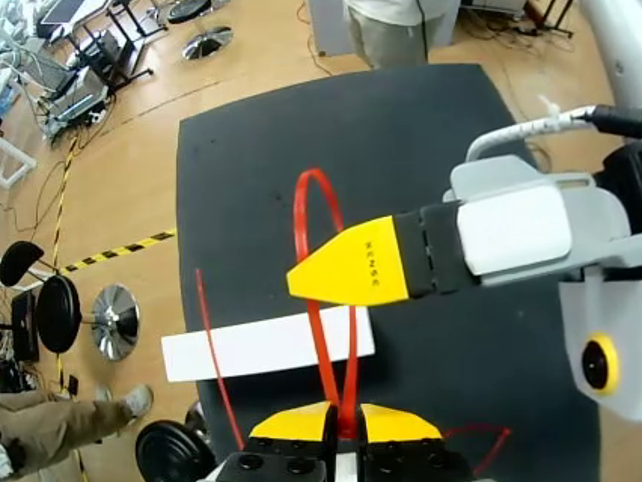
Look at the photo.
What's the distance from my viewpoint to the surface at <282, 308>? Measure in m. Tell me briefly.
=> 0.49 m or so.
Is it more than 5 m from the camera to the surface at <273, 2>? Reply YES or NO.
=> NO
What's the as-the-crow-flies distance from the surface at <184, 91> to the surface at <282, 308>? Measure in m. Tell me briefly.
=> My estimate is 1.82 m.
